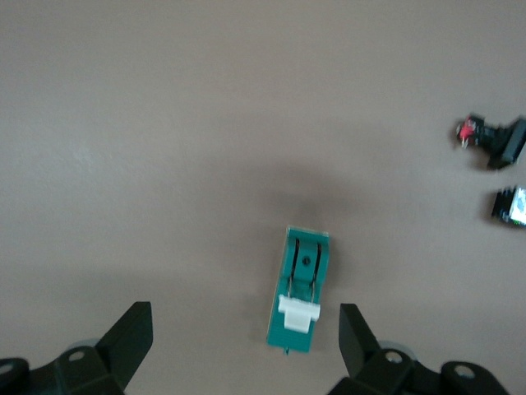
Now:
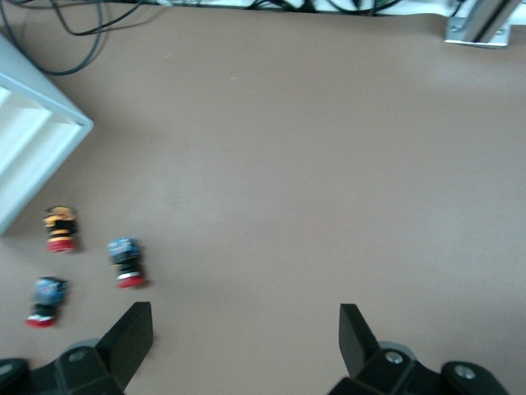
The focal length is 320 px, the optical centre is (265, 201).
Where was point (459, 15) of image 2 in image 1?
out of view
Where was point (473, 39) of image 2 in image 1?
out of view
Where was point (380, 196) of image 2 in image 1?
[202, 13]
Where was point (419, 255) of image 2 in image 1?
[249, 77]
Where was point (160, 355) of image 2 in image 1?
out of view
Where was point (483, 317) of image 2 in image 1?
[322, 139]
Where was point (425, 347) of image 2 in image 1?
[259, 182]
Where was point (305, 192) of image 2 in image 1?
[112, 15]
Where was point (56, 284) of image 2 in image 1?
out of view
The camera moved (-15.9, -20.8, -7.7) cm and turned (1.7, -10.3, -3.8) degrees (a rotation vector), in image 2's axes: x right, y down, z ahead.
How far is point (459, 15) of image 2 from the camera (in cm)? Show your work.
Same point in image 1: out of view, so can't triangulate
Estimated depth ≈ 46.6 cm
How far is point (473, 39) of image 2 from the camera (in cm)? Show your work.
Same point in image 1: out of view, so can't triangulate
Estimated depth ≈ 45.8 cm
